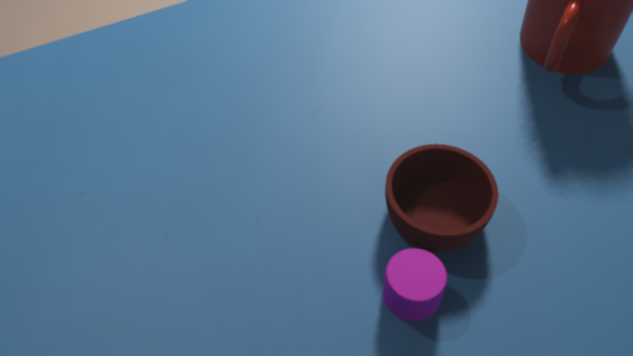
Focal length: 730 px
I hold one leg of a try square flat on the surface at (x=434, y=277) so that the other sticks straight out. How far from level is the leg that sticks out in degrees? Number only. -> 90
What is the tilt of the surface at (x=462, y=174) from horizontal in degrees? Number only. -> 78
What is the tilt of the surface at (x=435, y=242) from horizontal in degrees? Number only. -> 82
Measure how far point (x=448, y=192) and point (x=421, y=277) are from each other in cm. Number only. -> 8
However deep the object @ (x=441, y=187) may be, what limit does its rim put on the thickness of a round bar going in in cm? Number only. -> 6
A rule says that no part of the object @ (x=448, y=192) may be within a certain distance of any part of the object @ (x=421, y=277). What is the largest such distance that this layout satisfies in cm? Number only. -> 1
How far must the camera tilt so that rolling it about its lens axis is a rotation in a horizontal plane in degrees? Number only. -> 36
